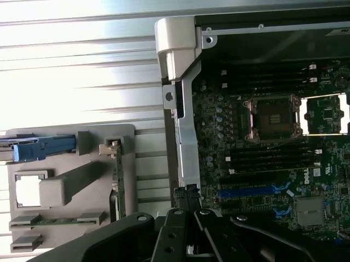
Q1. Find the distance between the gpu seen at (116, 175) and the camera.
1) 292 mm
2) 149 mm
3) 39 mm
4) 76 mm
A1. 1) 292 mm

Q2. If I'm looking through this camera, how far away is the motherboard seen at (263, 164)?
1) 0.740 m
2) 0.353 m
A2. 2) 0.353 m

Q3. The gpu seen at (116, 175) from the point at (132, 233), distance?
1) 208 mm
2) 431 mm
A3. 1) 208 mm

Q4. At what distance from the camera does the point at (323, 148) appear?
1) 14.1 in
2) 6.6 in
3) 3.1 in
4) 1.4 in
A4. 1) 14.1 in

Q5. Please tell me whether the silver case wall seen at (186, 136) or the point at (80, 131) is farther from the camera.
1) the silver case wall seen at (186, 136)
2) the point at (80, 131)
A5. 2) the point at (80, 131)

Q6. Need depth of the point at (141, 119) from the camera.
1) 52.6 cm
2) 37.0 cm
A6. 2) 37.0 cm

